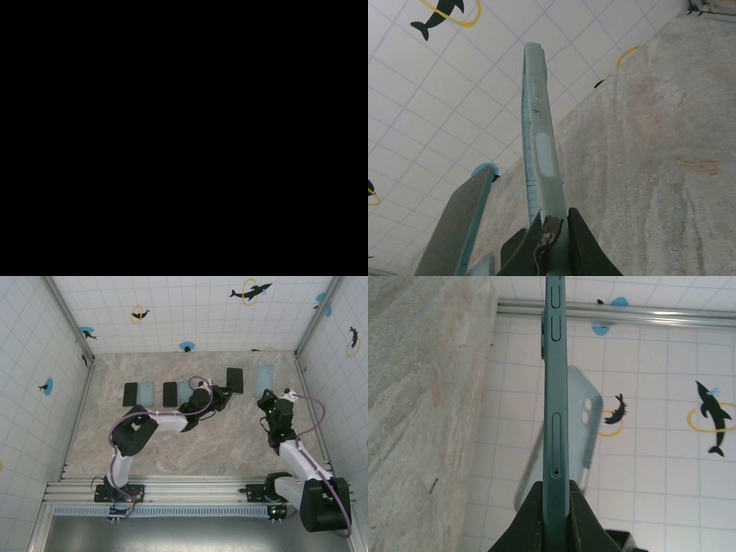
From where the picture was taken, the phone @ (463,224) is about eighteen centimetres away.
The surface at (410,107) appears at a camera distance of forty-nine centimetres.
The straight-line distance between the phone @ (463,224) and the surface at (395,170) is fifty centimetres.
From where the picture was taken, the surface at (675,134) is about thirty centimetres away.
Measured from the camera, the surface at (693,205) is twenty-four centimetres away.
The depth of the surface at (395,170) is fifty-seven centimetres.
